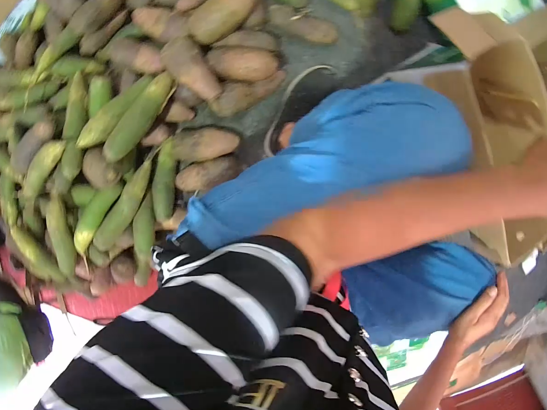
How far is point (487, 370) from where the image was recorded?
1.081 metres

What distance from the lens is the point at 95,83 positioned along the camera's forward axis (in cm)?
47.9

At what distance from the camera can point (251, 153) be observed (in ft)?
2.187

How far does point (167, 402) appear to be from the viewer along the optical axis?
0.107 metres

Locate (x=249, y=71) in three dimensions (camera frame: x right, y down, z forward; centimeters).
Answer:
(-4.4, -25.0, 48.7)

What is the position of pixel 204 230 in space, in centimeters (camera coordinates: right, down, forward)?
(-8.9, 3.3, 35.6)

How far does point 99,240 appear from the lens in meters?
0.553

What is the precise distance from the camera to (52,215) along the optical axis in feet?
1.690

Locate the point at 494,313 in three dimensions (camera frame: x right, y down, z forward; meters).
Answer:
(0.336, 0.160, 0.309)

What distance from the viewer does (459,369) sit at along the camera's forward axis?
1.078 meters

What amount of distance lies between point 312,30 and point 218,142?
32.4cm

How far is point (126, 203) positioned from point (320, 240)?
51.3 cm

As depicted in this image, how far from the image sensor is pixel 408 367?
0.950m

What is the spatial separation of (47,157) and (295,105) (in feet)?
1.878

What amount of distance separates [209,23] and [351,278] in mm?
530

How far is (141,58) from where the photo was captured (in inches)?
19.92

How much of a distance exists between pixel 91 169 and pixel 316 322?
525 mm
